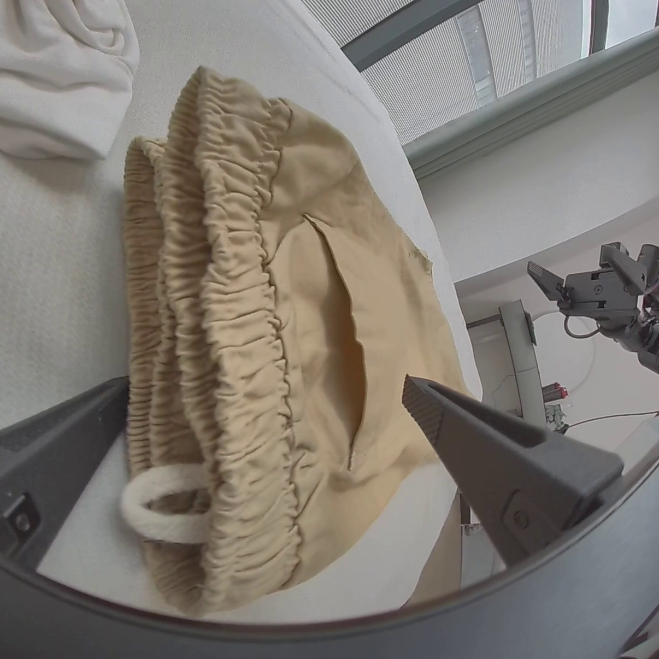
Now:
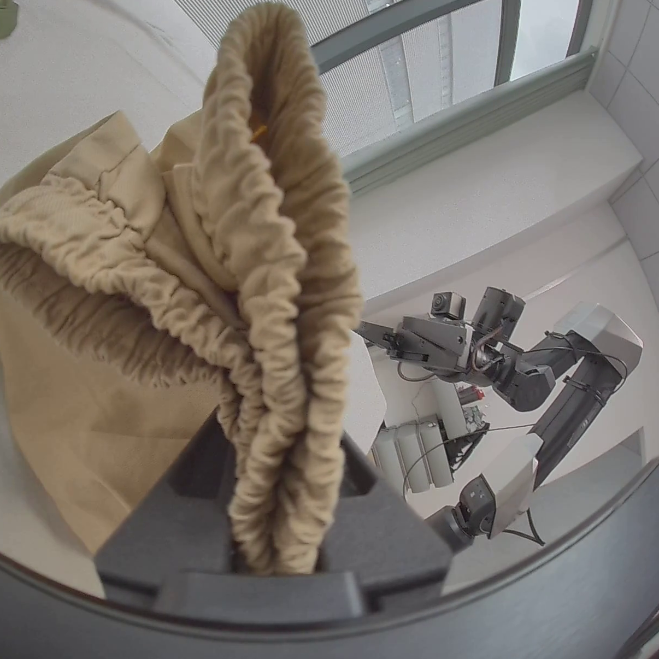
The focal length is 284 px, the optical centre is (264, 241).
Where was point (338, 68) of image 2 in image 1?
[417, 39]
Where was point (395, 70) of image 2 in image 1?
[474, 39]
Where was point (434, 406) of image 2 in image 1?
[516, 401]
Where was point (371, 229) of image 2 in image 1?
[455, 211]
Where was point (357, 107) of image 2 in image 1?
[439, 80]
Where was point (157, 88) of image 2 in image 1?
[271, 43]
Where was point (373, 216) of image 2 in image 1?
[457, 197]
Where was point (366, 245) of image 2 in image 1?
[450, 227]
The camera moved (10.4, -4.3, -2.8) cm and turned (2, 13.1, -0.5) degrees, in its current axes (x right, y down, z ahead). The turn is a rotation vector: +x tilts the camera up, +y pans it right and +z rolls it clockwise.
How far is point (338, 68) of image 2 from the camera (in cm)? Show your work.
Match in image 1: (417, 39)
Lens distortion: too large to triangulate
Depth by eye ≈ 123.5 cm
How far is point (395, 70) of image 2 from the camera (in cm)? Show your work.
Match in image 1: (474, 39)
Lens distortion: too large to triangulate
Depth by eye ≈ 129.8 cm
